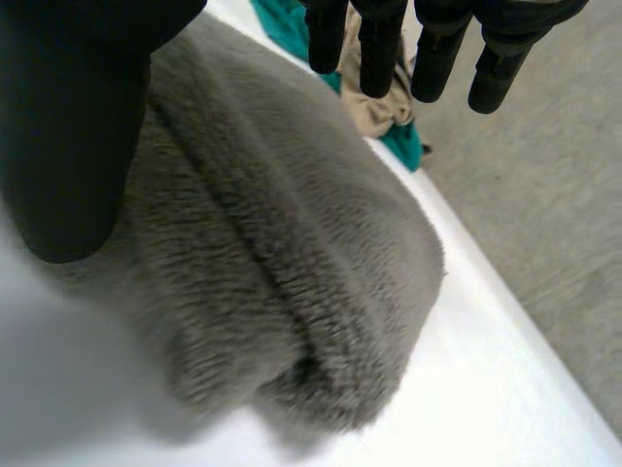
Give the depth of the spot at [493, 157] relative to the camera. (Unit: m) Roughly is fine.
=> Approx. 0.72 m
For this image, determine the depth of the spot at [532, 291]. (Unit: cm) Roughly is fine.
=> Approx. 63 cm
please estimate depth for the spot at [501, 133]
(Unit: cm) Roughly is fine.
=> Approx. 72 cm
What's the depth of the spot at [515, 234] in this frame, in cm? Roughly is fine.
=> Approx. 66 cm
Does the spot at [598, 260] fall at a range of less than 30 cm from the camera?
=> No
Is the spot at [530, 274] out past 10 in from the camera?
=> Yes
